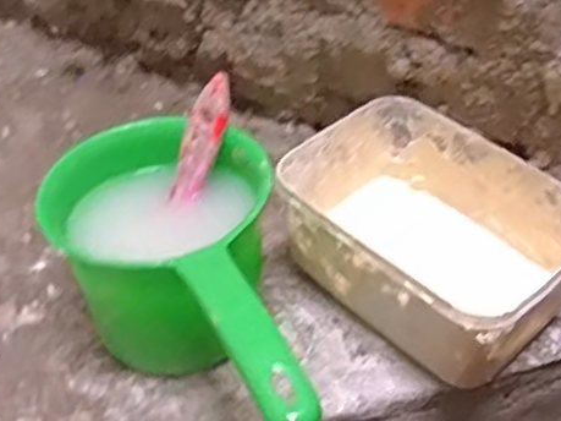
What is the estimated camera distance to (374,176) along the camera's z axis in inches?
23.21

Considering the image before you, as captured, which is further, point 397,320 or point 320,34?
point 320,34

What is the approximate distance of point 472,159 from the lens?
0.536m

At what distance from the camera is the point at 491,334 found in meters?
0.430

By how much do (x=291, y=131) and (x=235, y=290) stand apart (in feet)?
0.927

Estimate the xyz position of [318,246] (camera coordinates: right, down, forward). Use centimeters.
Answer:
(2.5, 2.4, 50.6)

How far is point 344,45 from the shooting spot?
56.4 cm

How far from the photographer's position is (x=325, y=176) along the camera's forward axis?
0.555m

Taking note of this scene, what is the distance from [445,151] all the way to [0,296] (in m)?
0.338

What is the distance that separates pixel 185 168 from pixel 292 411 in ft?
0.660

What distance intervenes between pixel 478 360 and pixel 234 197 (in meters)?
0.188

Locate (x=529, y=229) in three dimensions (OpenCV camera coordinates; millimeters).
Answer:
(174, 13, 526)

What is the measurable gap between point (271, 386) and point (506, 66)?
279 mm

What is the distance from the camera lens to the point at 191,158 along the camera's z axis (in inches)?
19.63

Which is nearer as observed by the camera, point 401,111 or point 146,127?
point 146,127

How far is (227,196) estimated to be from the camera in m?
0.512

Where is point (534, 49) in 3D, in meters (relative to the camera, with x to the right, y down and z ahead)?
(0.163, -0.103, 0.485)

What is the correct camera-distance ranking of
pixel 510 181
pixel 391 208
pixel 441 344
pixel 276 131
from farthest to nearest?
pixel 276 131 → pixel 391 208 → pixel 510 181 → pixel 441 344

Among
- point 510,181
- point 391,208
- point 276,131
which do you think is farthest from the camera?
point 276,131

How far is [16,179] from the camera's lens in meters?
0.651

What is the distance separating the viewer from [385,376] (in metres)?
0.491

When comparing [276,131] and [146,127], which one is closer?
[146,127]

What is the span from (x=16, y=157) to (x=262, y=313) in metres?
0.378
